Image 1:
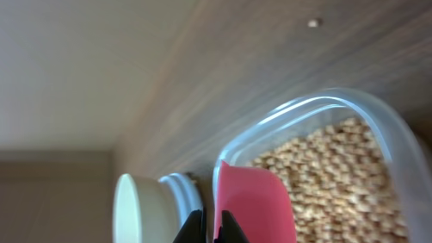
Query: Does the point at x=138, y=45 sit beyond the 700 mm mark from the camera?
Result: no
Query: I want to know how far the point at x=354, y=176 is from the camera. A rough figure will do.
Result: The depth is 175 mm.
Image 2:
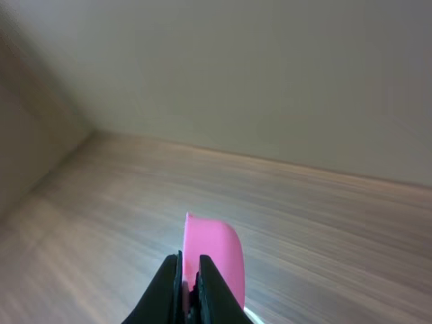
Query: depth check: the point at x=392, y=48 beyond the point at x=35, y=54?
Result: no
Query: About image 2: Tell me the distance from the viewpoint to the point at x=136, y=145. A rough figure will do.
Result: 761 mm.
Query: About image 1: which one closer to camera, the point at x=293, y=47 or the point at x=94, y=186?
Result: Looks like the point at x=293, y=47.
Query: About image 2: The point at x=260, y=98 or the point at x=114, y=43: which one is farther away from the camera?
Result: That's the point at x=114, y=43.
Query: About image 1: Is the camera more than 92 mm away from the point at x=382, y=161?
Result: yes
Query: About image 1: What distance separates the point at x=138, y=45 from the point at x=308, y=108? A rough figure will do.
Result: Estimated: 467 mm.
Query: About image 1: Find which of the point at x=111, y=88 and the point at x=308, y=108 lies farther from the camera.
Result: My answer is the point at x=111, y=88.
